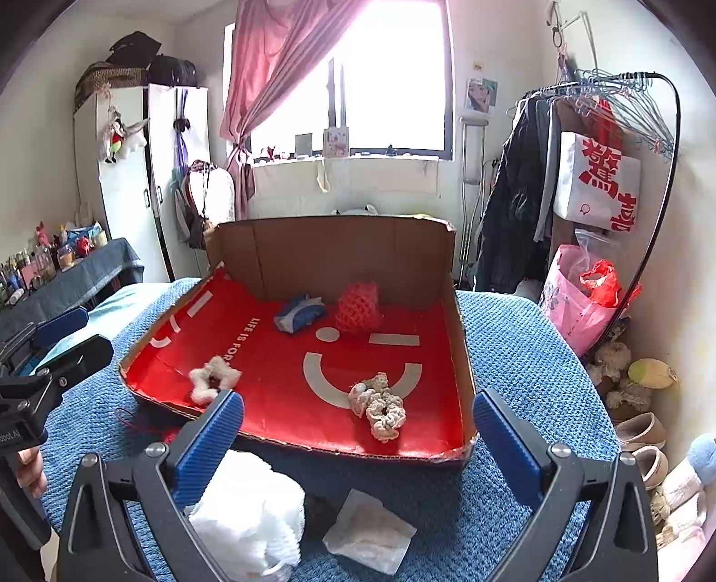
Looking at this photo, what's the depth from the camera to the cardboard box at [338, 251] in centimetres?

38.8

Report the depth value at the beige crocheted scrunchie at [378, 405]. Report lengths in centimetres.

23.3

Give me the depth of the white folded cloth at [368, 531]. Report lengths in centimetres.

14.3

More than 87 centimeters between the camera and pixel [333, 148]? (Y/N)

Y

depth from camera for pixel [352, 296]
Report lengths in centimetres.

36.1

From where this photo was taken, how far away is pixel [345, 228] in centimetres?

37.1

